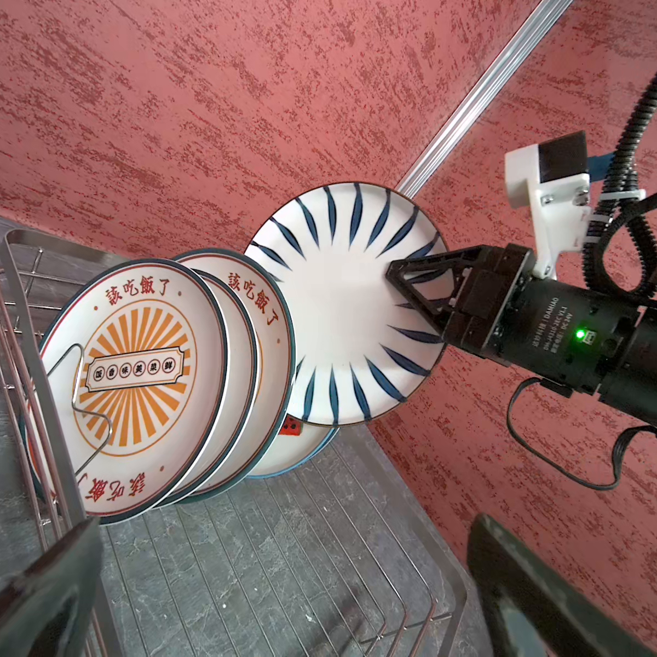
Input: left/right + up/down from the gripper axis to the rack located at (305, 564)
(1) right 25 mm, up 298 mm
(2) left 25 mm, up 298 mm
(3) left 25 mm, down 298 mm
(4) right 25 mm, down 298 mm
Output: 4
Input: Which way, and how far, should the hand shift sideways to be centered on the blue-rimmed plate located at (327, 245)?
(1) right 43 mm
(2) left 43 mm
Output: 1
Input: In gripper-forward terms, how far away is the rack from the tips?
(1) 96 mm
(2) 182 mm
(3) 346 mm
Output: 2
